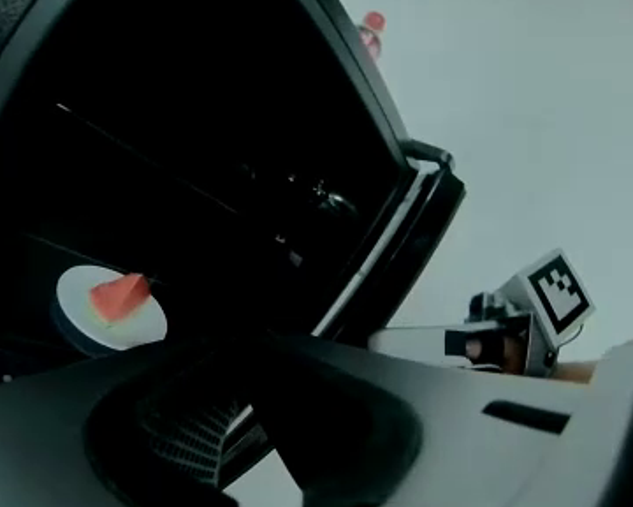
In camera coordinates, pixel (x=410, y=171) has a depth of 12.6 in.
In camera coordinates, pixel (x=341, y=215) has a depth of 13.1 in.
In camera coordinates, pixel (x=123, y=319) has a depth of 10.8 in.
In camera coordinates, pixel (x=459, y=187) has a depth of 12.2 in.
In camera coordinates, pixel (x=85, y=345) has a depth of 8.8 in.
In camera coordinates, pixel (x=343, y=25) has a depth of 6.2 in.
